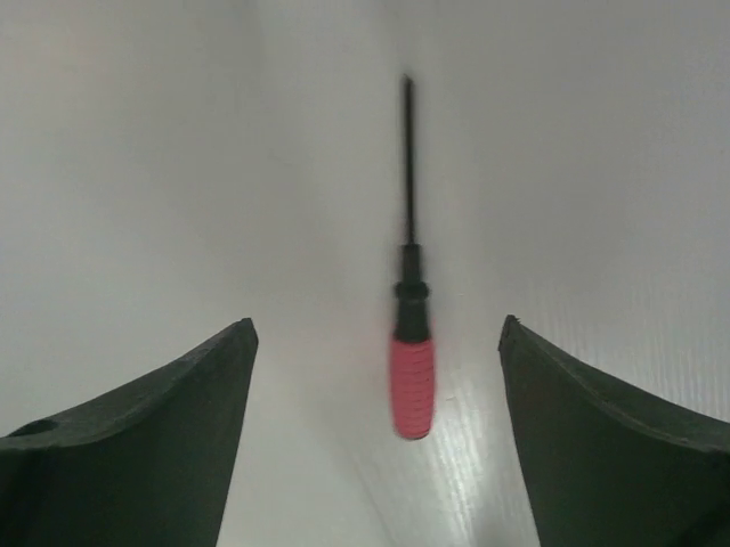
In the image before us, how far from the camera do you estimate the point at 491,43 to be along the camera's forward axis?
198 millimetres

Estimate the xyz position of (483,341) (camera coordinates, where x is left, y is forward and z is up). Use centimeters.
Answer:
(-6.1, 25.1, -3.5)

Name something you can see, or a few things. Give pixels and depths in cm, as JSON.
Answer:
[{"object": "screwdriver", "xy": [411, 382], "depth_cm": 25.4}]

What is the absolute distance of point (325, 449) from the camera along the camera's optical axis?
29.5cm

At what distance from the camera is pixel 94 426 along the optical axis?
0.074 metres

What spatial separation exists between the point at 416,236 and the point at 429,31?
0.287 ft

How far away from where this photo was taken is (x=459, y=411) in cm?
27.2

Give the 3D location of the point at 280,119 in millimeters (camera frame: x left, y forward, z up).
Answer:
(37, 219, 68)

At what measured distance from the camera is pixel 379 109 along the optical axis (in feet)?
0.697

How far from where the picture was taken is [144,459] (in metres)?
0.080

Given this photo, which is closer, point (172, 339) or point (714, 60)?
point (714, 60)

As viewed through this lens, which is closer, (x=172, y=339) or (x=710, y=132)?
(x=710, y=132)

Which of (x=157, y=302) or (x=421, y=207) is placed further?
(x=157, y=302)

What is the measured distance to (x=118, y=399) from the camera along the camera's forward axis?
8.9 centimetres

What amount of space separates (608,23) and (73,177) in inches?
9.69

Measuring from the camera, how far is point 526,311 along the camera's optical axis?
0.241 meters

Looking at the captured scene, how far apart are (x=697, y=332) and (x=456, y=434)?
135 millimetres

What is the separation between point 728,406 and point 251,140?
276 mm
